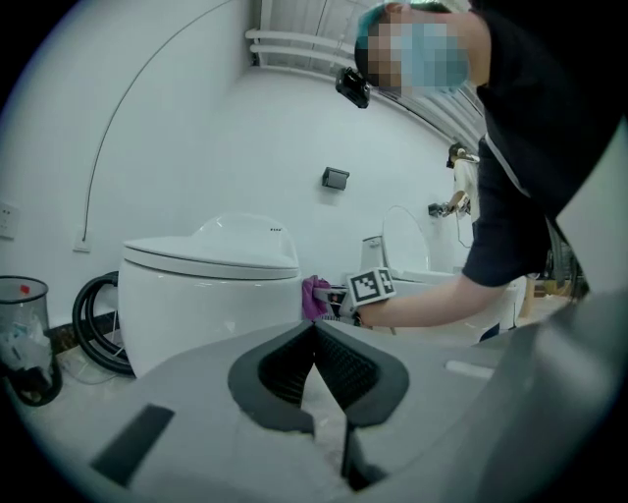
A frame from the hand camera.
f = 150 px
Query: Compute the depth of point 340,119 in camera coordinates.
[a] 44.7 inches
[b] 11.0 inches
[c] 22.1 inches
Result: [a] 44.7 inches
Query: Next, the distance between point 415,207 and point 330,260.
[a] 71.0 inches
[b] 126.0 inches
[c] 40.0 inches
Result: [c] 40.0 inches
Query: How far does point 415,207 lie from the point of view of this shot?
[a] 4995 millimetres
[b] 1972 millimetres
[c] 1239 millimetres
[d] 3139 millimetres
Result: [c] 1239 millimetres
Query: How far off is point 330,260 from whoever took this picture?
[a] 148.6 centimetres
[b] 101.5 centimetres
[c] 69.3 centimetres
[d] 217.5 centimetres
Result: [b] 101.5 centimetres
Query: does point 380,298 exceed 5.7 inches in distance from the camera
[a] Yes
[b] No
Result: [a] Yes
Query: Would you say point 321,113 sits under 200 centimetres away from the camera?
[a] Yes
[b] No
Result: [a] Yes
